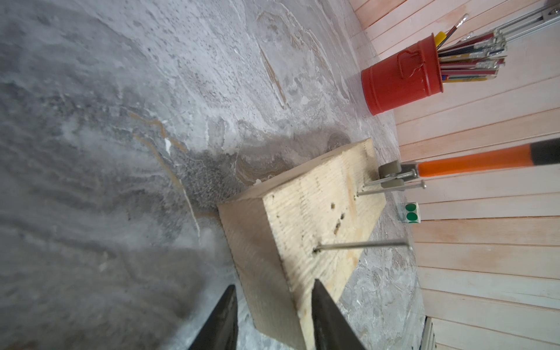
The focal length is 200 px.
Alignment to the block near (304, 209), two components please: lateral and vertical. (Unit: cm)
1.6cm right and 2.4cm up, then it's aligned.
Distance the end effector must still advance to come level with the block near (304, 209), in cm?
Around 2.8cm to go.
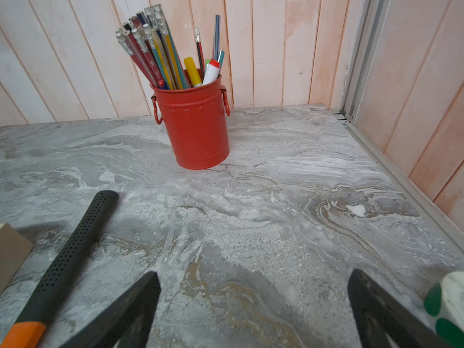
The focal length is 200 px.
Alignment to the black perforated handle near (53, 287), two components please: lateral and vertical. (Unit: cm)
18.0cm left and 7.7cm down, then it's aligned.
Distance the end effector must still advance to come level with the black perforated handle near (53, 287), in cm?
Around 4.8cm to go.
